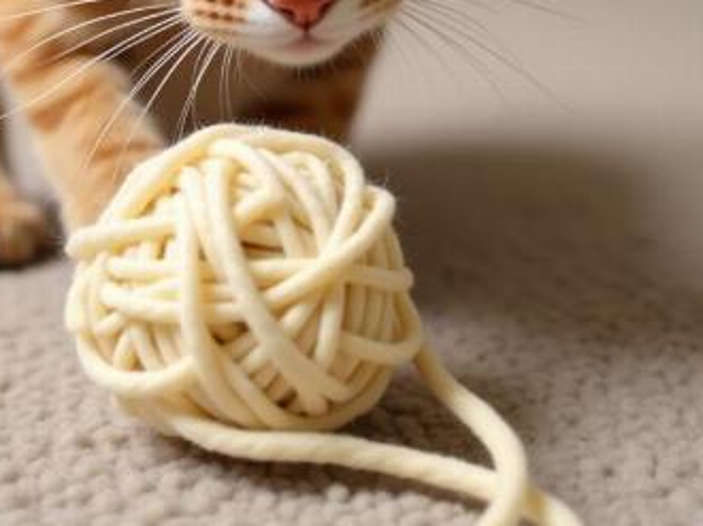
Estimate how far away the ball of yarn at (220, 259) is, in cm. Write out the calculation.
Edge pixels: (63, 315), (419, 315)
Actual size ~ 6.7 cm
Size in pixels = 419 - 63 = 356 px
Focal length ~ 1750 px
Depth = focal length * actual size / size in pixels = 1750 * 6.7 / 356 = 32.9 cm
